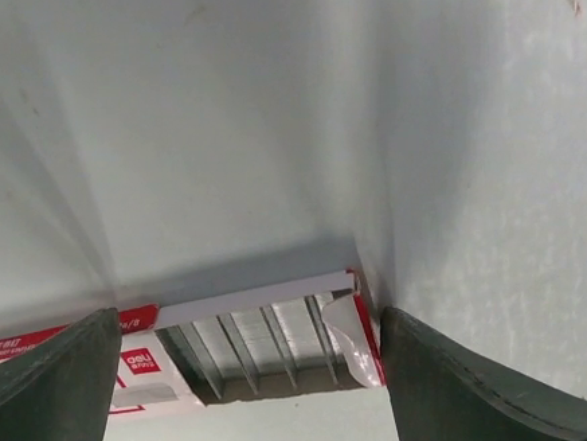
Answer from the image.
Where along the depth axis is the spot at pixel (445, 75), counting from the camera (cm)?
11.4 centimeters
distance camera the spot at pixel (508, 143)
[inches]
4.8 inches
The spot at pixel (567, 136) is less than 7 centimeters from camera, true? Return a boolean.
false
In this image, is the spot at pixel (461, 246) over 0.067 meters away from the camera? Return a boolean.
true
